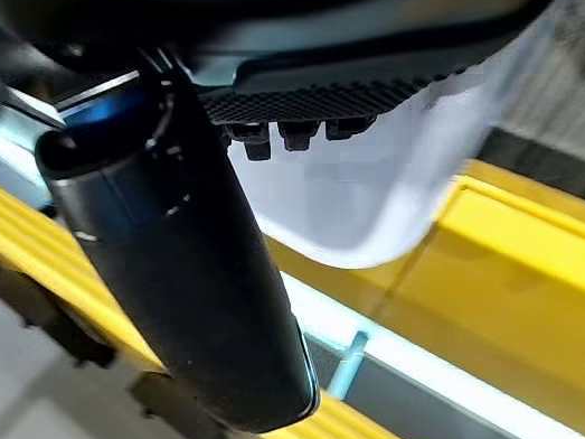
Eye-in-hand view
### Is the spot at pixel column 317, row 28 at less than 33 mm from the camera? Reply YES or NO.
NO

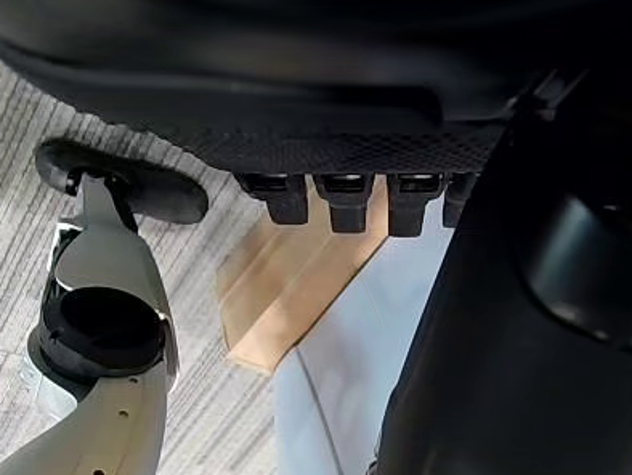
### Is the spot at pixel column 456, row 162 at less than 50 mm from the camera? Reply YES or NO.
NO

